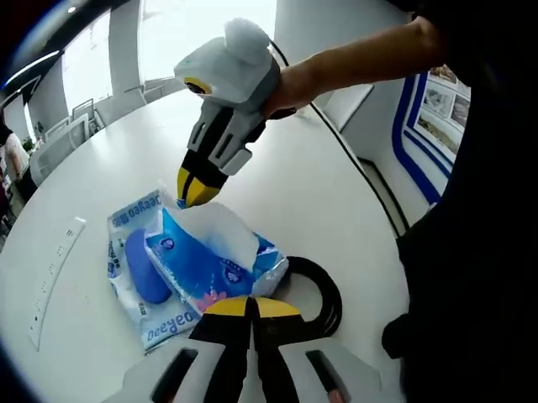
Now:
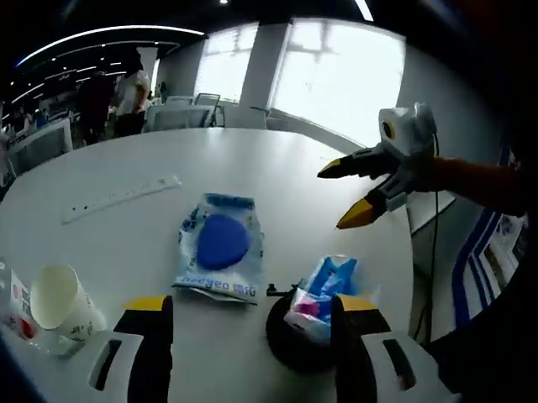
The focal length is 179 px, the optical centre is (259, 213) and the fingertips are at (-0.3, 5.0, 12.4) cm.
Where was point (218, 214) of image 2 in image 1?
[132, 232]
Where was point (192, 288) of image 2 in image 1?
[161, 343]
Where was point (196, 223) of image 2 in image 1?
[119, 260]
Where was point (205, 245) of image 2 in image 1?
[140, 279]
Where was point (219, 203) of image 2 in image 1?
[128, 218]
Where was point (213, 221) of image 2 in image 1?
[132, 244]
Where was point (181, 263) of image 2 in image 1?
[133, 318]
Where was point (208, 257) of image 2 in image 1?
[151, 292]
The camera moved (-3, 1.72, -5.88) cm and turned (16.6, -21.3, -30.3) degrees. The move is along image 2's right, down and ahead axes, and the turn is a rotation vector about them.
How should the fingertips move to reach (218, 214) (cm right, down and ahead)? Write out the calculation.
Match in image 1: (132, 232)
Lens distortion: too large to triangulate
Depth ≈ 31.2 cm
Right of the camera ≈ -7.4 cm
Down from the camera ≈ 0.2 cm
Offset = (right, down, depth) - fingertips = (-7.4, 0.2, 31.2) - (-0.3, 5.0, 12.4) = (-7.1, -4.8, 18.8) cm
Is that point where the fingertips would close? no
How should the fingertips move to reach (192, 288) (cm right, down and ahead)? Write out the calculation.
Match in image 1: (161, 343)
Lens distortion: too large to triangulate
Depth ≈ 18.3 cm
Right of the camera ≈ -7.8 cm
Down from the camera ≈ 8.6 cm
Offset = (right, down, depth) - fingertips = (-7.8, 8.6, 18.3) - (-0.3, 5.0, 12.4) = (-7.5, 3.6, 5.9) cm
Is that point where the fingertips would close? no
